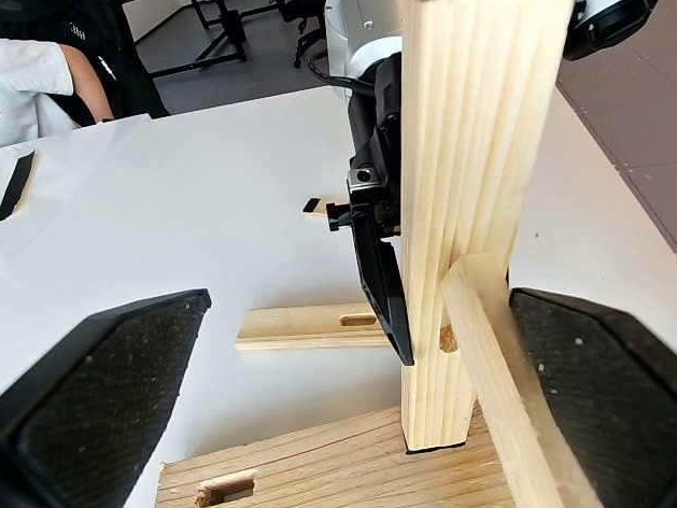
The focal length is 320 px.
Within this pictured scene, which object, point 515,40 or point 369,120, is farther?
point 369,120

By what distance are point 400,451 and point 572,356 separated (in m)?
0.165

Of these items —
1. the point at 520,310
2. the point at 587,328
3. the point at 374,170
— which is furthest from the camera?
the point at 374,170

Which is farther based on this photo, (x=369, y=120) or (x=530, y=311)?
(x=369, y=120)

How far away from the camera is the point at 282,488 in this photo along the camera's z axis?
19.4cm

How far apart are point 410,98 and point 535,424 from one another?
0.305ft

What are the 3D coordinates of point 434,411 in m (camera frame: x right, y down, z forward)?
(0.053, 0.087, 0.173)

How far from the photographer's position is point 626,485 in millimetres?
50

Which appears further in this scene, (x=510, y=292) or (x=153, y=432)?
(x=510, y=292)

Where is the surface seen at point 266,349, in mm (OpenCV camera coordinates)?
(-64, 85, 288)

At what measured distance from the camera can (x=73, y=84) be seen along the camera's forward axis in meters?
0.950

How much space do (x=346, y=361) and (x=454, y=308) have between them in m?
0.172

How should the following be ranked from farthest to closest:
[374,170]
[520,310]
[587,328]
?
[374,170] > [520,310] > [587,328]

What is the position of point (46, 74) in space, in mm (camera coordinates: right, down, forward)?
(-748, -459, 880)

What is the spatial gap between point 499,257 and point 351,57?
15.3 centimetres

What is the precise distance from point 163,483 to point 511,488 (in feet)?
0.754

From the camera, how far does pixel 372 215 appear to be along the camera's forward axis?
0.561 feet

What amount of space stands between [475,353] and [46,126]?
4.106 ft

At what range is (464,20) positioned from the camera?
0.079 meters

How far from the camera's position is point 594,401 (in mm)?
59

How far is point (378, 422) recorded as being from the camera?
0.683ft

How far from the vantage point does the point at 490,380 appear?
0.303ft

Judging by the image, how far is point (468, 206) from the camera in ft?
0.346
